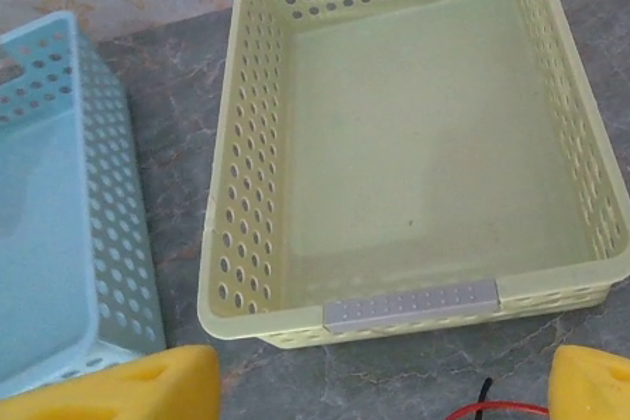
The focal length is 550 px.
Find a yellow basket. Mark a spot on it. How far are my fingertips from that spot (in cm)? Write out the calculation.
Where the fingertips would meet: pixel (385, 371), depth ~ 9.3 cm
Yellow basket: pixel (413, 141), depth ~ 38.7 cm
Ahead = object depth - fingertip depth = 38.7 - 9.3 = 29.4 cm
Right of the fingertips ~ 2.1 cm
Down from the fingertips ~ -5.1 cm
Total distance = sqrt(ahead**2 + right**2 + down**2) = sqrt(29.4**2 + 2.1**2 + (-5.1)**2) = 29.9 cm
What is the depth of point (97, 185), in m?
0.359
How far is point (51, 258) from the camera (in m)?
0.406
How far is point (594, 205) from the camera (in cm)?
28.7
